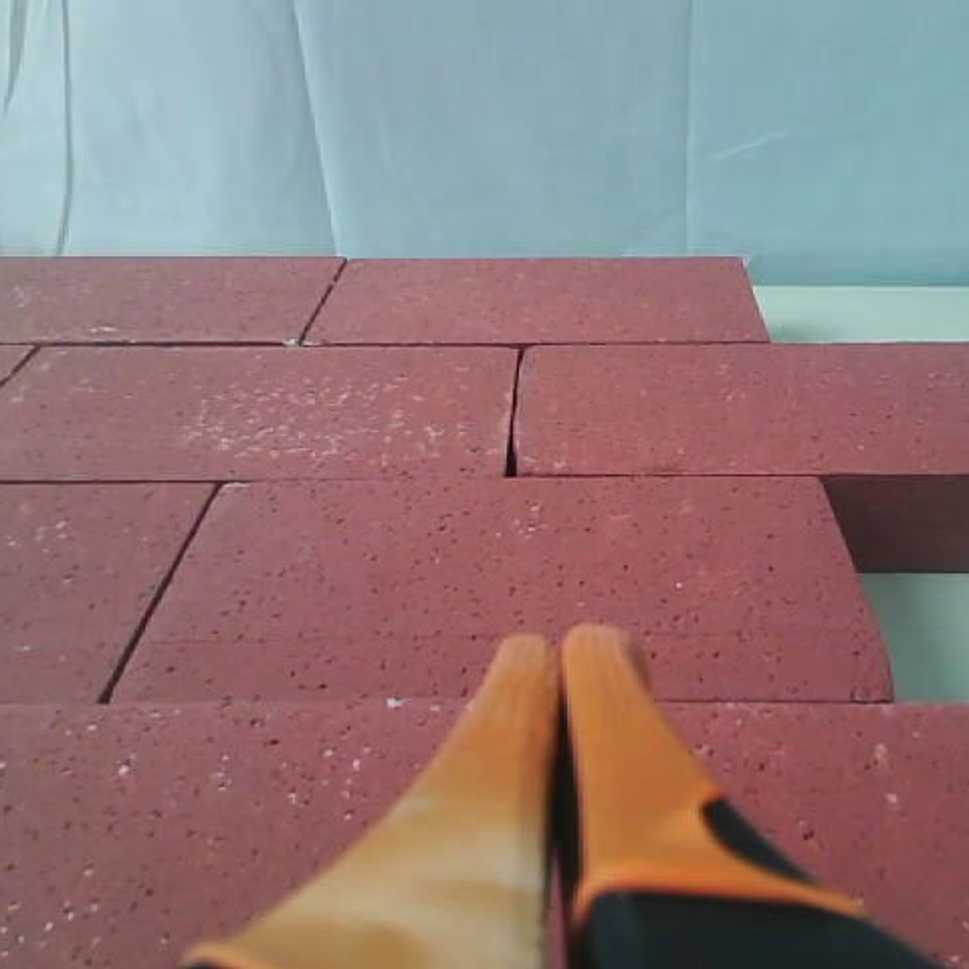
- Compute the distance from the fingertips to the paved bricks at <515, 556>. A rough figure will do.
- It's 23 centimeters.
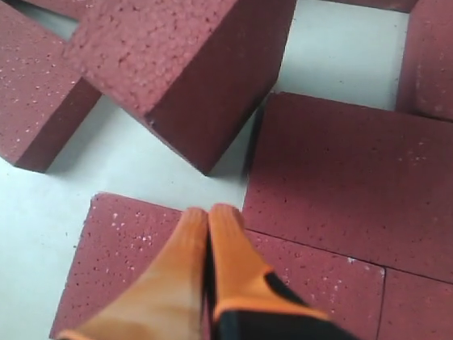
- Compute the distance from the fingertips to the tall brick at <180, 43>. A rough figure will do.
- It's 7 centimeters.
